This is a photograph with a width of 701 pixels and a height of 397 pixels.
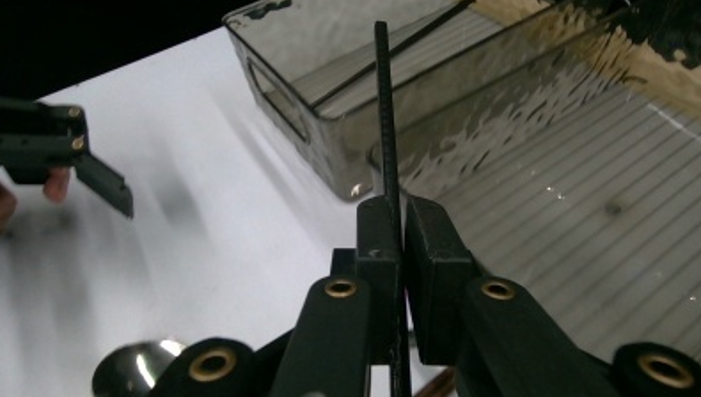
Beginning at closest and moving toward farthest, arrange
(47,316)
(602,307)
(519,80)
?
(602,307), (519,80), (47,316)

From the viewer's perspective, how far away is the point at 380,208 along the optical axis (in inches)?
3.70

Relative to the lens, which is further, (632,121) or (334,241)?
(632,121)

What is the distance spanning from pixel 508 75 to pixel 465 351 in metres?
0.18

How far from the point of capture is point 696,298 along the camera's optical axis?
19.7cm

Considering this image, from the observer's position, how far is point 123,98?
1.225ft

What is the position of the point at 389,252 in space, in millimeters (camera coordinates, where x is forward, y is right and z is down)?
(76, 8, 11)

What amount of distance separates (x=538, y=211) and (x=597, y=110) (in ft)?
0.37

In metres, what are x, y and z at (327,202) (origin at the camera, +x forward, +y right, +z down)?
(0.267, -0.016, 0.003)

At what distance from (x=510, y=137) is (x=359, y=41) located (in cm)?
18.2

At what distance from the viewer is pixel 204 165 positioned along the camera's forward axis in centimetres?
30.5

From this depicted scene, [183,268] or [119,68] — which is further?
[119,68]

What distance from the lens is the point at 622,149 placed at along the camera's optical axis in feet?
0.86

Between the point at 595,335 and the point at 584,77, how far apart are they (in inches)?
6.89

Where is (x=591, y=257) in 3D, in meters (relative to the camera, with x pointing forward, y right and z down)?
(0.218, 0.139, 0.034)

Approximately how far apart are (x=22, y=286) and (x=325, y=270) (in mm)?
205

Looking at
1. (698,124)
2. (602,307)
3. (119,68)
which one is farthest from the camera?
(119,68)

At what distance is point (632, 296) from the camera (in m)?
0.20

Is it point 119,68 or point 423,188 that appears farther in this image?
point 119,68

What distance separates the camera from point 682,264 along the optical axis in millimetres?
209

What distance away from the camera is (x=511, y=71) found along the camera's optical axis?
21.3 cm

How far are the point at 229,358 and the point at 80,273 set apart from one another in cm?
26.1

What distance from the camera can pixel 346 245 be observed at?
24.4 cm
